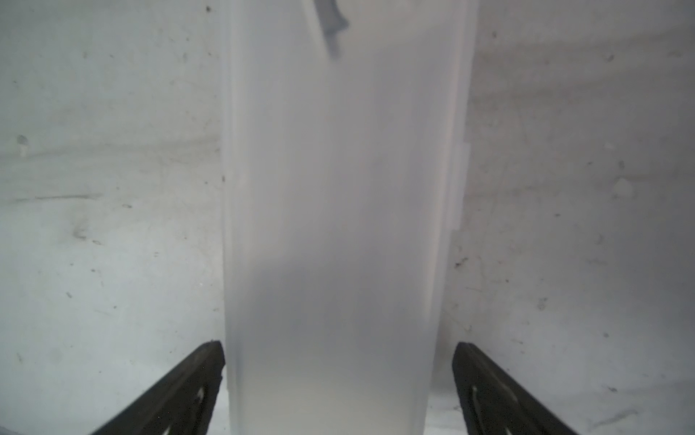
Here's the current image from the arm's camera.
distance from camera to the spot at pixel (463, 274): 96 mm.
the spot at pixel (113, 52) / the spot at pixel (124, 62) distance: 5 mm.
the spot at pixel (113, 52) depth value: 91 mm.
